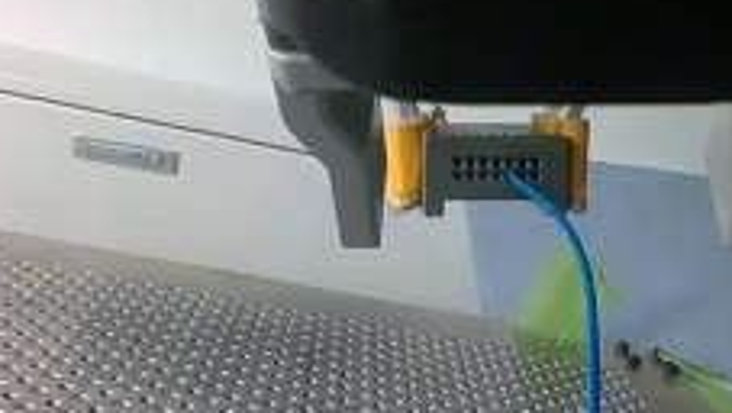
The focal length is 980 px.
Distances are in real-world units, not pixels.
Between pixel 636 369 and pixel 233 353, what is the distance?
30.4cm

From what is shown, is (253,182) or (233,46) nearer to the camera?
(253,182)

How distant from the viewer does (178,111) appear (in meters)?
1.22

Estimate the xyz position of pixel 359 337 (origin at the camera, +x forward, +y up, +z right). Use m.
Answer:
(0.668, -0.088, -0.004)

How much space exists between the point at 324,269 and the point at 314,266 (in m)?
0.01

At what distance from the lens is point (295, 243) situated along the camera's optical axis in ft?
3.96

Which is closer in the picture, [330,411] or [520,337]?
[330,411]

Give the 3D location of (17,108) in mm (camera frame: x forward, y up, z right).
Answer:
(1187, 114, -399)

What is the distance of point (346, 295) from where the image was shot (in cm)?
75.3

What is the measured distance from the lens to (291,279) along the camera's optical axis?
1215 millimetres

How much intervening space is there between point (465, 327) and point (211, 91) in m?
0.71

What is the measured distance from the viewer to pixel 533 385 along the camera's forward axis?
2.105ft

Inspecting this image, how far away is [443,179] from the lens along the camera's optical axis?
295 mm

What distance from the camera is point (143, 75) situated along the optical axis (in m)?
1.34

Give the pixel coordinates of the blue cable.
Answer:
[588,385]

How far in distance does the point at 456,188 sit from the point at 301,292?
46.1 cm

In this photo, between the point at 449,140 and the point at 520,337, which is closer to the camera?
the point at 449,140

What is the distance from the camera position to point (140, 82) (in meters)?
1.30
